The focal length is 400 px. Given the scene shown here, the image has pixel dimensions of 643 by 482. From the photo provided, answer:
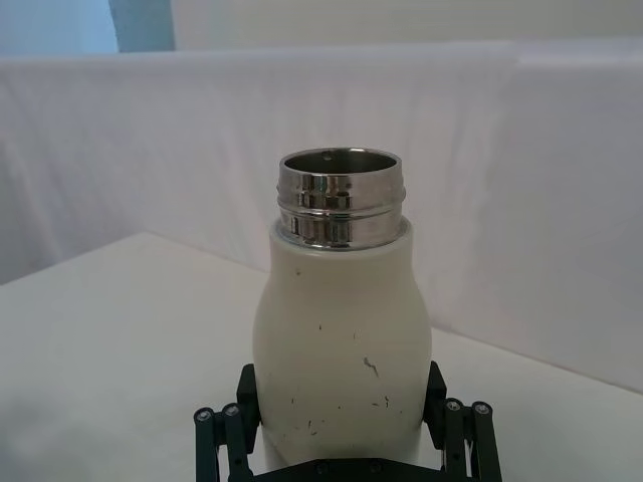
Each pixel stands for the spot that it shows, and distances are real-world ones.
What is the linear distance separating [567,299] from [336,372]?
33.2cm

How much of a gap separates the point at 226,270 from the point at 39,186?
1.975 feet

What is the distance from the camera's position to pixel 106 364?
421mm

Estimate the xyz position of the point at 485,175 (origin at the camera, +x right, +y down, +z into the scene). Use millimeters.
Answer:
(149, -67, 367)

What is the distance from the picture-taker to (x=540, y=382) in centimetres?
38.8

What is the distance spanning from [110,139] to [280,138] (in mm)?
371

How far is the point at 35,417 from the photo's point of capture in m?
0.36

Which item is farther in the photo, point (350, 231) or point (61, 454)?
point (61, 454)

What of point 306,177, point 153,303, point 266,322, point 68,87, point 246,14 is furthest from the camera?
point 68,87

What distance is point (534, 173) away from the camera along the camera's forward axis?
343 mm

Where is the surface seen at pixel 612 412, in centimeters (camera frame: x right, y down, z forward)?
(25.9, 14.9, 35.3)

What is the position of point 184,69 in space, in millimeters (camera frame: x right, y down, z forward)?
(-186, -235, 520)

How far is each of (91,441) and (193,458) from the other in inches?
3.65

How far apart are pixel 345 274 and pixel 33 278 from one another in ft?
2.16

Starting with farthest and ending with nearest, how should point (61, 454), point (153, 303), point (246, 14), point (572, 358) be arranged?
1. point (246, 14)
2. point (153, 303)
3. point (572, 358)
4. point (61, 454)

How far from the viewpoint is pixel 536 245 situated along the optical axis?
366mm

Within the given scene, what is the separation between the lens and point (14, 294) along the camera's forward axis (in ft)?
1.83

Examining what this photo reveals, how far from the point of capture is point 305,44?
1.736 feet

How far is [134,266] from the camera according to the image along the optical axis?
0.63 metres

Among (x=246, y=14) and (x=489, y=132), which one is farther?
(x=246, y=14)

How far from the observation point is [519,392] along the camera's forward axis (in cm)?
37.7

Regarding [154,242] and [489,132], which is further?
[154,242]

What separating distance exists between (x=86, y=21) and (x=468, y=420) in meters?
1.13
